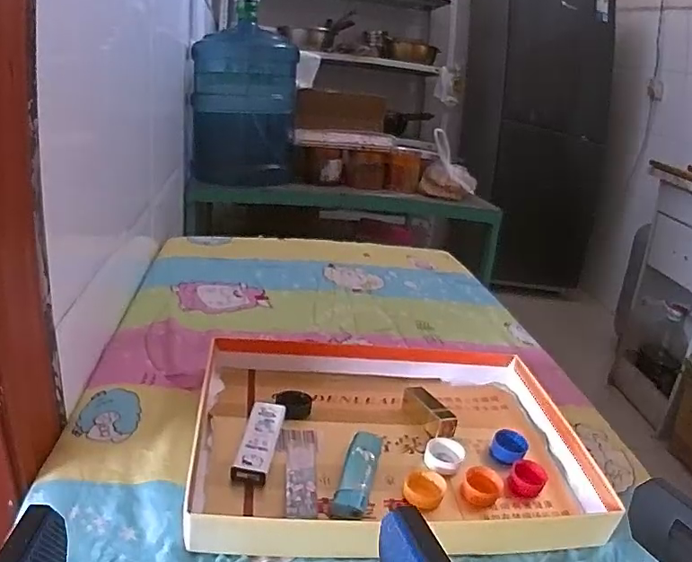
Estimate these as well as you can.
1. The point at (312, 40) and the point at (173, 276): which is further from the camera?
point at (312, 40)
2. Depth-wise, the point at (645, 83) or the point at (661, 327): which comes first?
point at (661, 327)
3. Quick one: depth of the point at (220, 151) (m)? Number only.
1.33
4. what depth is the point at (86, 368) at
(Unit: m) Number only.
0.46
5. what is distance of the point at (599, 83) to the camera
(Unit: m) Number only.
2.23
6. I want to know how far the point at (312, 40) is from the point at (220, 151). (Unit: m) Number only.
1.20
